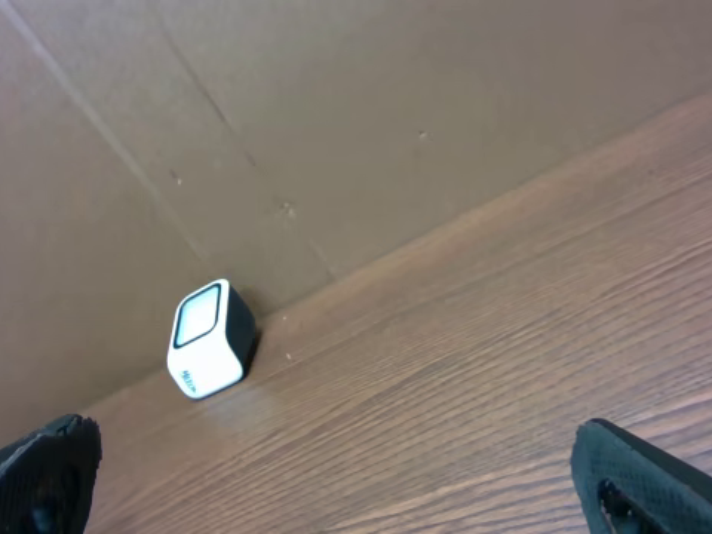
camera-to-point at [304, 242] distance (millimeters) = 646
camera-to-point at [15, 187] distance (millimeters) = 636
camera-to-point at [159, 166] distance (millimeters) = 609
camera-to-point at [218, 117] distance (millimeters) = 576
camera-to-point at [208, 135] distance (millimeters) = 587
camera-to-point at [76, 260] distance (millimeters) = 684
